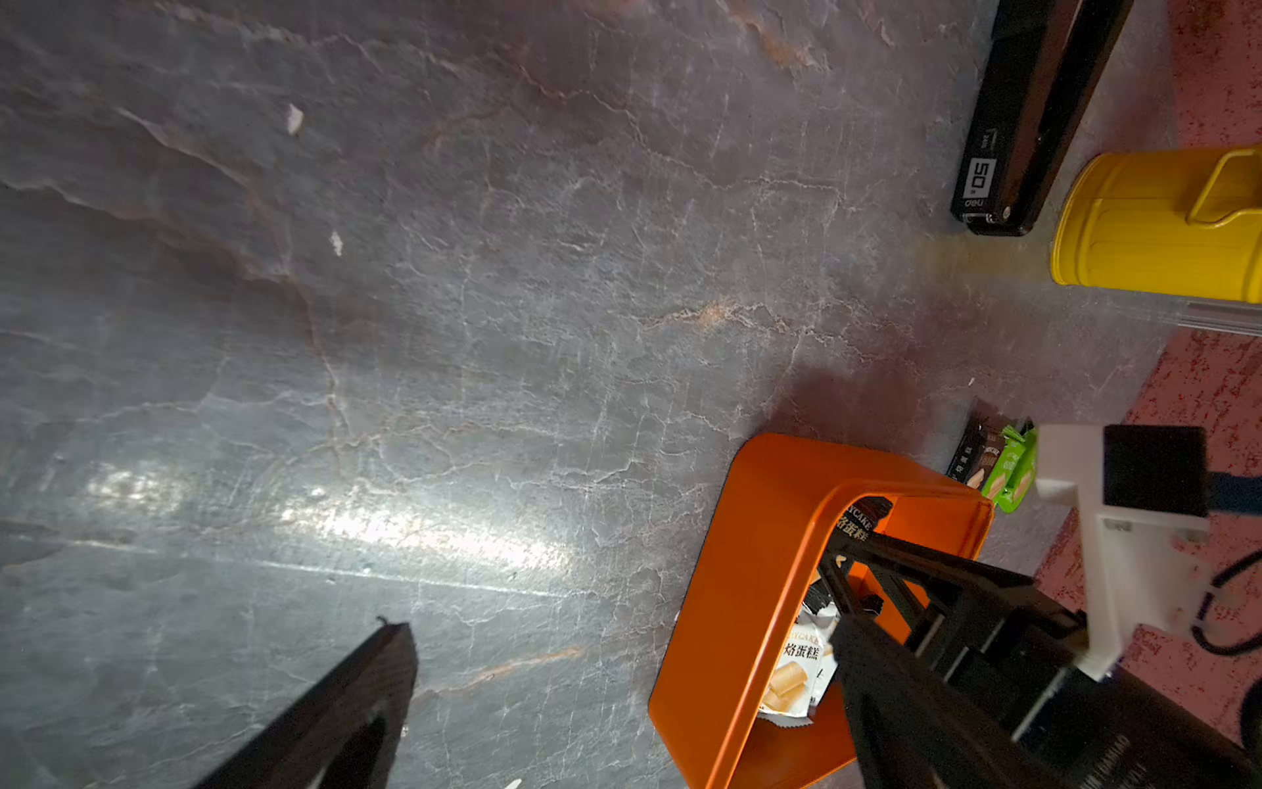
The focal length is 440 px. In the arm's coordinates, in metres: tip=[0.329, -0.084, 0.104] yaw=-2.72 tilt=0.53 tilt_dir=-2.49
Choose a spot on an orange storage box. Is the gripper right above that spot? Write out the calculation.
Orange storage box: at (795, 480)
Going straight down, the gripper lands at: (506, 455)
Offset right in the image ≈ 0.123 m
Offset up in the image ≈ -0.029 m
Image right, in the arm's axes = (cos(yaw), sin(yaw)) = (cos(-2.72), sin(-2.72)) = (-0.912, -0.409)
Image up, in the arm's axes = (-sin(yaw), cos(yaw)) = (0.409, -0.912)
Move = offset right × image right + offset up × image up = 0.123 × (-0.912, -0.409) + (-0.029) × (0.409, -0.912) = (-0.124, -0.024) m
Target = tip + move = (0.329, -0.084) + (-0.124, -0.024) = (0.205, -0.108) m
Length of the move = √((-0.124)² + (-0.024)²) = 0.126 m
Lined up (within 0.02 m)? 0.126 ≥ 0.02, so no
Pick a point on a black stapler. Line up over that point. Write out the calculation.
Black stapler: at (1053, 39)
Going straight down, the gripper lands at: (506, 455)
Offset right in the image ≈ 0.282 m
Offset up in the image ≈ 0.157 m
Image right, in the arm's axes = (cos(yaw), sin(yaw)) = (cos(-2.72), sin(-2.72)) = (-0.912, -0.409)
Image up, in the arm's axes = (-sin(yaw), cos(yaw)) = (0.409, -0.912)
Move = offset right × image right + offset up × image up = 0.282 × (-0.912, -0.409) + 0.157 × (0.409, -0.912) = (-0.193, -0.259) m
Target = tip + move = (0.329, -0.084) + (-0.193, -0.259) = (0.136, -0.343) m
Length of the move = √((-0.193)² + (-0.259)²) = 0.323 m
Lined up before the move (within 0.02 m)? 0.323 ≥ 0.02, so no
